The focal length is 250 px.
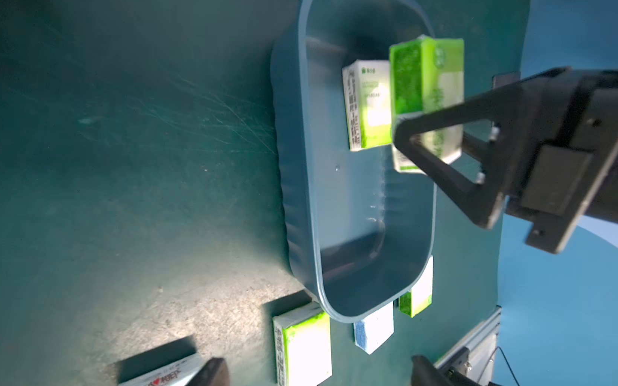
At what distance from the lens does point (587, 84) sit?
0.325 feet

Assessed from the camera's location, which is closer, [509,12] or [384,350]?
[384,350]

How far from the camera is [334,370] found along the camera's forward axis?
288 millimetres

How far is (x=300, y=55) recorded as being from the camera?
15.6 centimetres

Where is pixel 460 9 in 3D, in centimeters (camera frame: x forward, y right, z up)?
(37.4, 21.9, 24.5)

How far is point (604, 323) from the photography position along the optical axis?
0.47 m

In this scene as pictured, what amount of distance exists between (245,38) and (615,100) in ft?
0.68

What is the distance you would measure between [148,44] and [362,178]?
0.688 feet

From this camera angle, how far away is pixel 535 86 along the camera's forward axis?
0.10 metres

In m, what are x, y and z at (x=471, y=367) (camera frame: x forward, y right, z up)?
(0.526, 0.374, -0.373)

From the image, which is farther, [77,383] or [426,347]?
[426,347]

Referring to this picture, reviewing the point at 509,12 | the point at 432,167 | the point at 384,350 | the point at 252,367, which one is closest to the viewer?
the point at 432,167

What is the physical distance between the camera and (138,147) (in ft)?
0.55

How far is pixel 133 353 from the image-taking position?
0.17 metres

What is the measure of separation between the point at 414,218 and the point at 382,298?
0.308 feet

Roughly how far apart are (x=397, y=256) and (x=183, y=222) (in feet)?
0.74

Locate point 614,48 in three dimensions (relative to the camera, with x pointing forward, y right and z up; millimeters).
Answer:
(450, 552, 243)

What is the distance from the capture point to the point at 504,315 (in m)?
0.60

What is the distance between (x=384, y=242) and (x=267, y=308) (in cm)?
15.8

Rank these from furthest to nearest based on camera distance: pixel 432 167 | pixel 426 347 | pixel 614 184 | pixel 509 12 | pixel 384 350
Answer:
pixel 509 12, pixel 426 347, pixel 384 350, pixel 432 167, pixel 614 184

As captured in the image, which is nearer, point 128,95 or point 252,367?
point 128,95

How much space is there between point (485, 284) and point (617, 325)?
0.24 metres

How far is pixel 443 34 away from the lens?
1.169 ft
